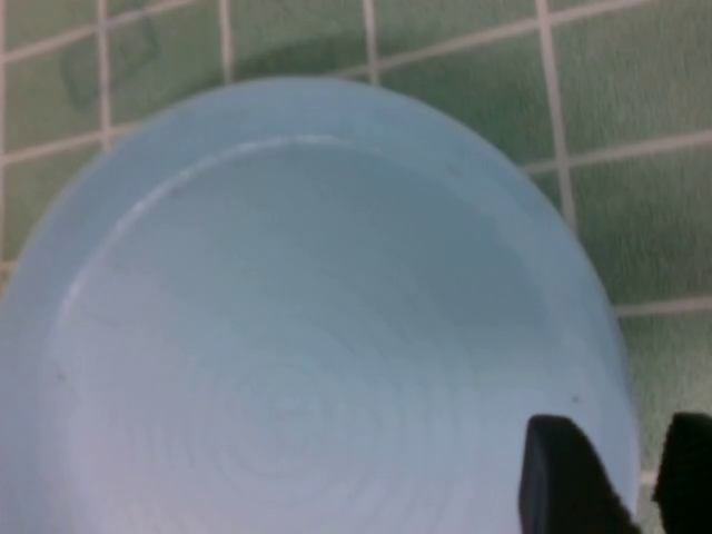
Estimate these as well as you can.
Q: Tell me the distance from the camera to pixel <663, 134>. [millimetres]
A: ~189 mm
Q: Distance of the light blue plate at pixel <313, 335> from the lens, in millimetres?
A: ~217 mm
Q: From this vantage point, how far off is pixel <77, 194>, in millimetres?
A: ~237 mm
